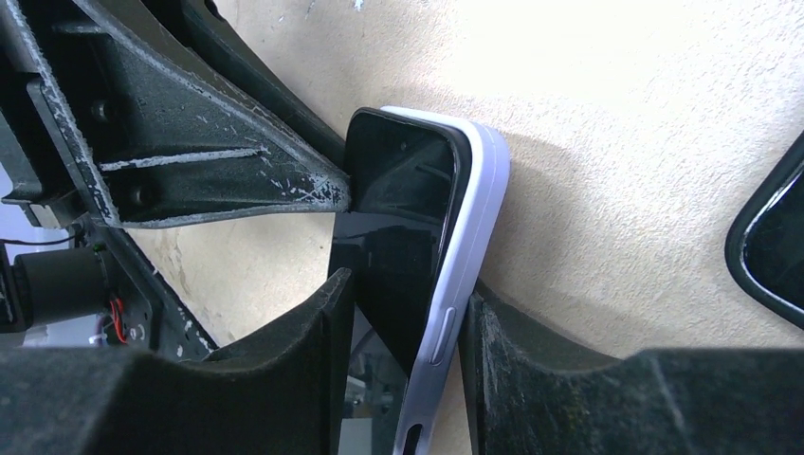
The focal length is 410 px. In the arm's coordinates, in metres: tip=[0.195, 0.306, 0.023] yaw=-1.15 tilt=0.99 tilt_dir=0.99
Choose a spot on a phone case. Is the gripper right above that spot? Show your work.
Phone case: at (475, 218)
Spot straight below the gripper: (405, 276)
Error right in the picture ~ 0.042 m
Error up in the picture ~ 0.024 m
Picture right, in the arm's axes = (cos(yaw), sin(yaw)) = (cos(-1.15), sin(-1.15)) = (0.408, -0.913)
Picture up, in the arm's axes = (-sin(yaw), cos(yaw)) = (0.913, 0.408)
Move = error right * picture right + error up * picture up = 0.042 * (0.408, -0.913) + 0.024 * (0.913, 0.408) = (0.039, -0.029) m
New position = tip + move = (0.195, 0.306) + (0.039, -0.029) = (0.234, 0.277) m
Length of the move = sqrt(0.039**2 + (-0.029)**2) = 0.049 m
Lined up (within 0.02 m)? 0.049 >= 0.02, so no
